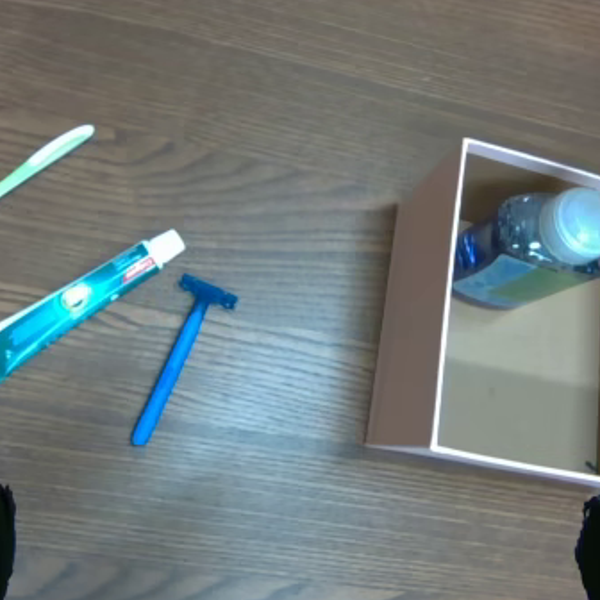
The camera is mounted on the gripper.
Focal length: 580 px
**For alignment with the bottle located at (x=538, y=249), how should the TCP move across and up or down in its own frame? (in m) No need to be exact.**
Right by 0.14 m and down by 0.04 m.

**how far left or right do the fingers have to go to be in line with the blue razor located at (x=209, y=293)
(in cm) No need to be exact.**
Left by 6 cm.

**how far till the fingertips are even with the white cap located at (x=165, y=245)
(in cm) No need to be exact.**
Approx. 29 cm.

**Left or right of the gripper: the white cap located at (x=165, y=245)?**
Left.

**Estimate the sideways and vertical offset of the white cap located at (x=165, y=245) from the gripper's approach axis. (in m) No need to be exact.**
Left by 0.09 m and down by 0.06 m.

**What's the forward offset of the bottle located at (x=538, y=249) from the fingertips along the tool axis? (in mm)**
Approx. 250 mm.

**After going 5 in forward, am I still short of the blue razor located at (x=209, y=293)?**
Yes.

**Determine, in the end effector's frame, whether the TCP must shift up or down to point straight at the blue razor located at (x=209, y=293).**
Down.

